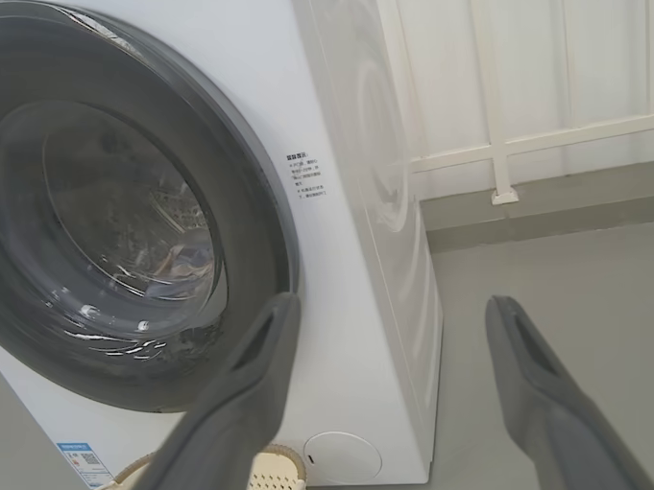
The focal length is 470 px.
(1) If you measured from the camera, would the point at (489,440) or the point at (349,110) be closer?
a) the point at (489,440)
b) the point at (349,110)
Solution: b) the point at (349,110)
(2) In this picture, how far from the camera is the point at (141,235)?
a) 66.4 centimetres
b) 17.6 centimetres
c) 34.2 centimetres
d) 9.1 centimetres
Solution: a) 66.4 centimetres
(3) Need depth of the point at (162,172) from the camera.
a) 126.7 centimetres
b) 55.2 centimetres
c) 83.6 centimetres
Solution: b) 55.2 centimetres
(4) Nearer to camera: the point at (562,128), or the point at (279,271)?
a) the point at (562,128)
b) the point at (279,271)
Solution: b) the point at (279,271)
